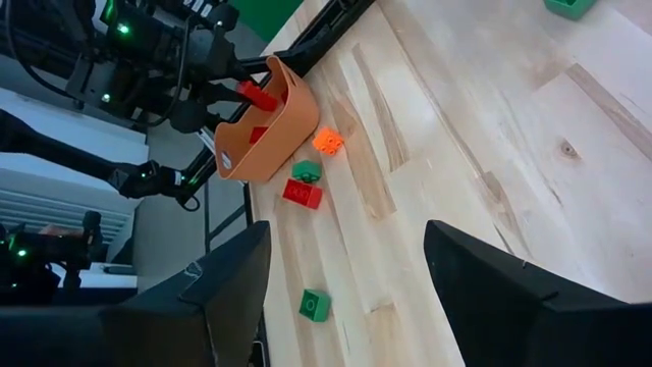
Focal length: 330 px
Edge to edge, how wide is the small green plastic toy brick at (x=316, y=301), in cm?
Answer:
For the small green plastic toy brick at (x=316, y=301), the width is 3.6cm.
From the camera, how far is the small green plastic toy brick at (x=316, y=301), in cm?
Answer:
The small green plastic toy brick at (x=316, y=301) sits 41.6cm from the camera.
